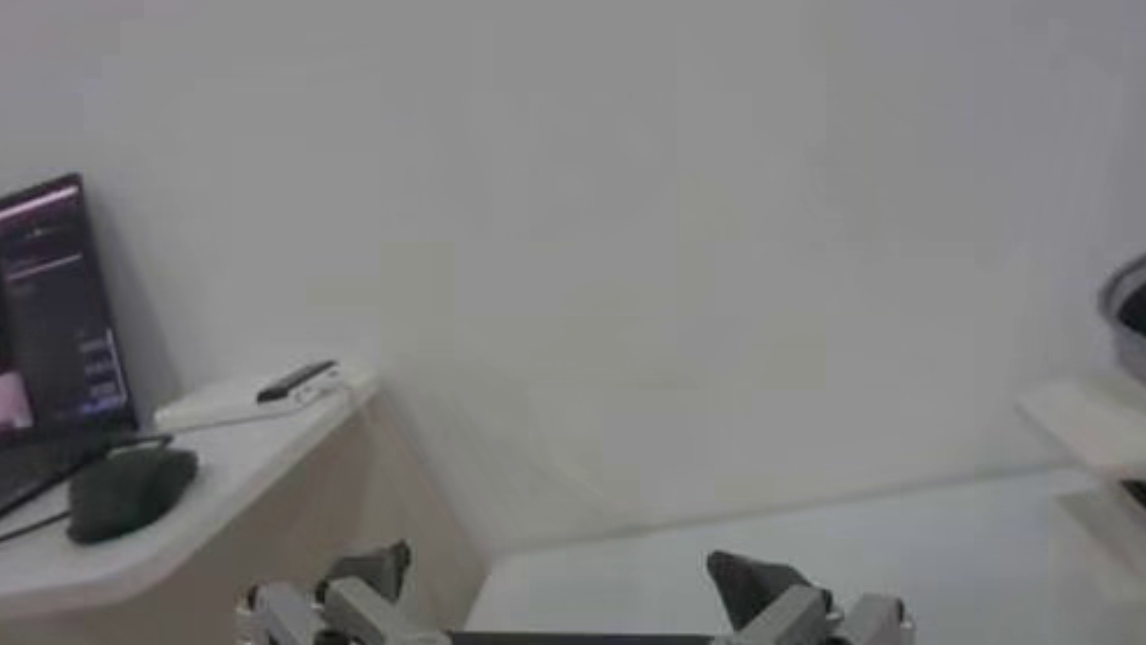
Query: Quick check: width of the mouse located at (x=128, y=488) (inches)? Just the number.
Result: 3.1
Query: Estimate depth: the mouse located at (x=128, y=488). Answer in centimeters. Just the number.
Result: 46.7
